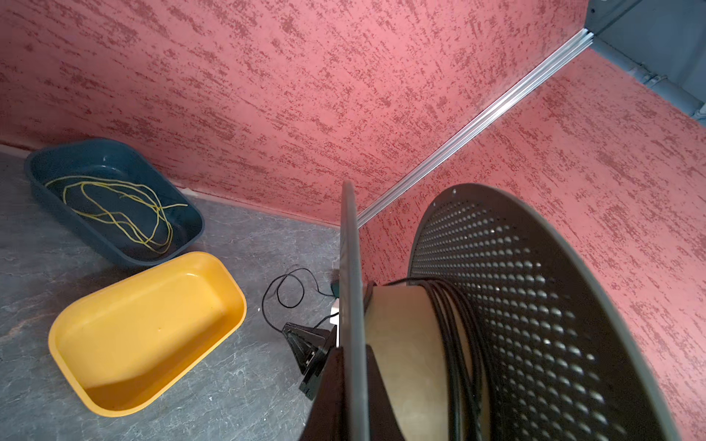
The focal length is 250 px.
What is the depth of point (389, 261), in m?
0.970
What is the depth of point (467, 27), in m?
0.538
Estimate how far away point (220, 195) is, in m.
0.692
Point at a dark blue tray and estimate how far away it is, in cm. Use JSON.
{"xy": [183, 208], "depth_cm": 53.0}
